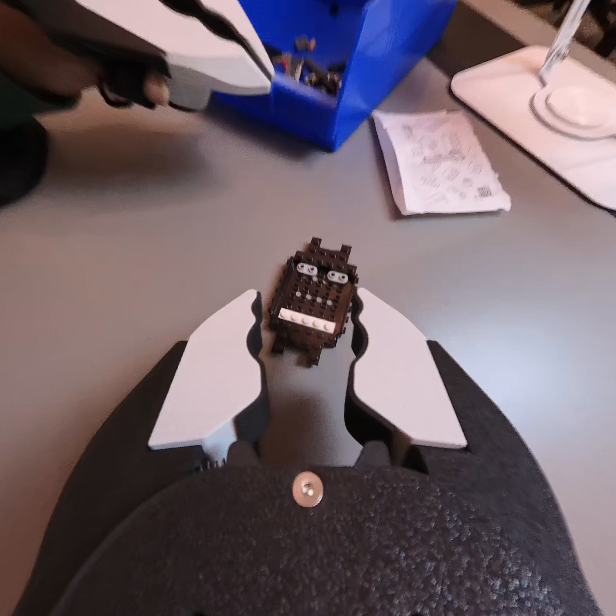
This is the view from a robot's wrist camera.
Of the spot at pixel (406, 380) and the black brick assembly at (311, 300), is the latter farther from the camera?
Yep.

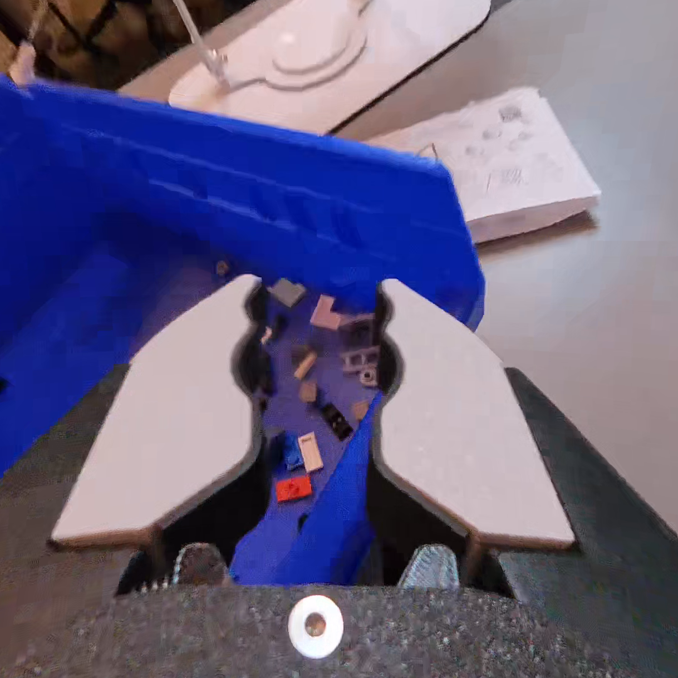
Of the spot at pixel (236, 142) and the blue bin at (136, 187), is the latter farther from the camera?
Yep.

